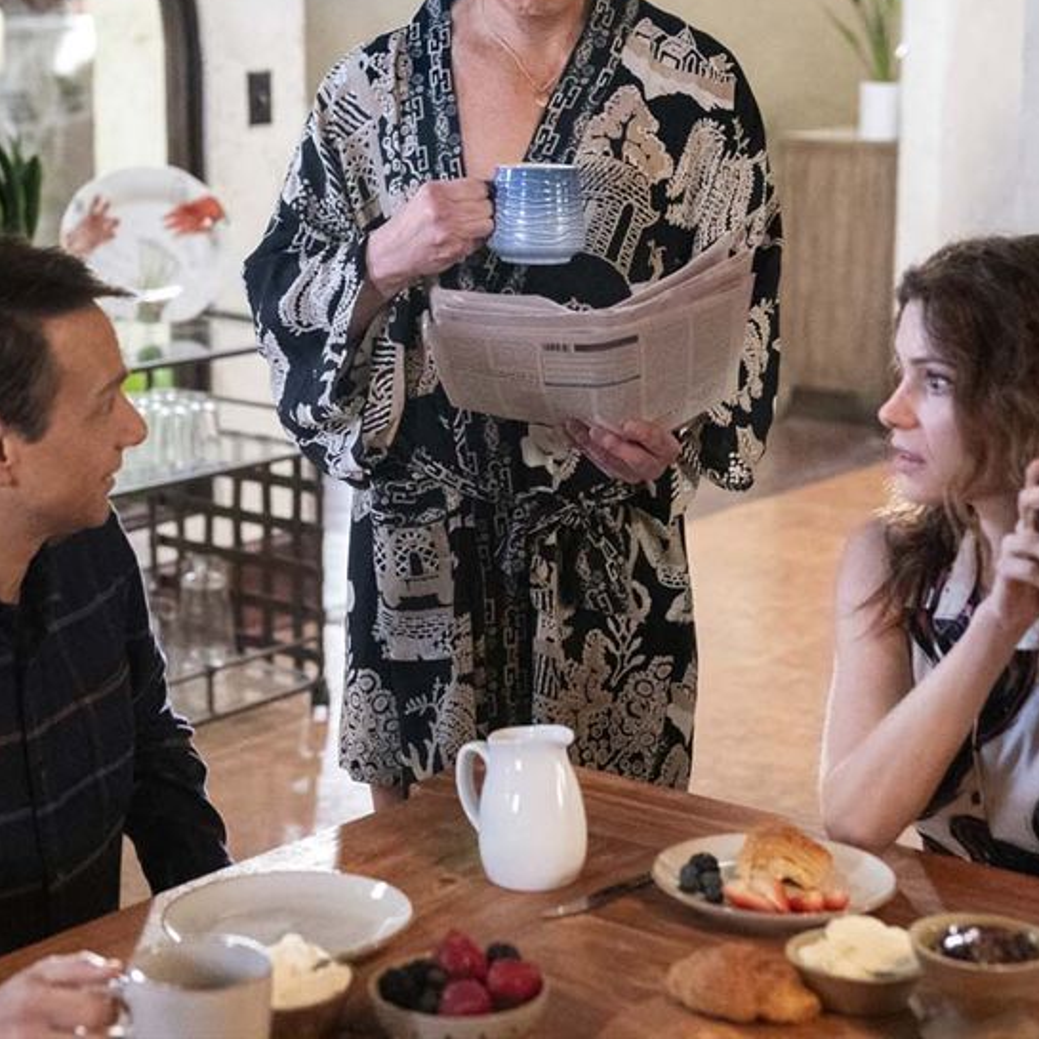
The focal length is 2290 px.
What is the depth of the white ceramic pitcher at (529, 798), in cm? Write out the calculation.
Opposite edges: (521, 726), (521, 893)
Real span ≈ 11.5 cm
Span in pixels = 893 - 726 = 167 px
Depth = focal length * real span / span in pixels = 2290 * 11.5 / 167 = 157.7 cm
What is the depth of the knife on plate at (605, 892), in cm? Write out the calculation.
Opposite edges: (546, 919), (651, 873)
Real span ≈ 7.9 cm
Span in pixels = sqrt((651 - 546)^2 + (919 - 873)^2) = 115 px
Depth = focal length * real span / span in pixels = 2290 * 7.9 / 115 = 157.3 cm
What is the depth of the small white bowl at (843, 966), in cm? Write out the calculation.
Opposite edges: (788, 961), (916, 961)
Real span ≈ 7.7 cm
Span in pixels = 916 - 788 = 128 px
Depth = focal length * real span / span in pixels = 2290 * 7.7 / 128 = 137.8 cm
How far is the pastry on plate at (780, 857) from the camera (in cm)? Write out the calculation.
Opposite edges: (738, 853), (836, 876)
Real span ≈ 6.8 cm
Span in pixels = sqrt((836 - 738)^2 + (876 - 853)^2) = 101 px
Depth = focal length * real span / span in pixels = 2290 * 6.8 / 101 = 154.2 cm
